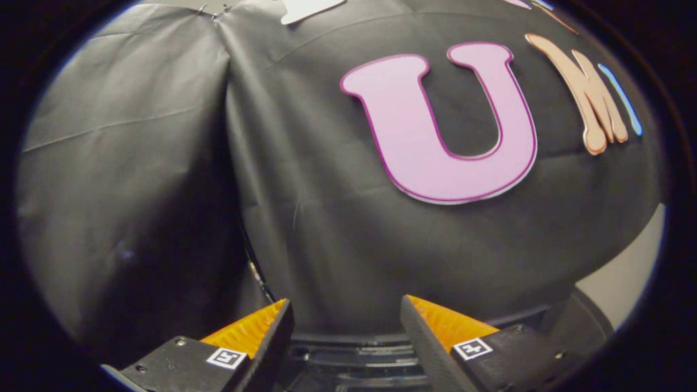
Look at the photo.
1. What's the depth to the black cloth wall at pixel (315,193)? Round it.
34 cm
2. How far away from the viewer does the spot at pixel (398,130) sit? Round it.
29 cm
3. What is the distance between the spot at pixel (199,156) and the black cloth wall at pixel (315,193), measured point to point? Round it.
23 cm
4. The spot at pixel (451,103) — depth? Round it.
26 cm
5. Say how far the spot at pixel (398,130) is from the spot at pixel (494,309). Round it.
37 cm
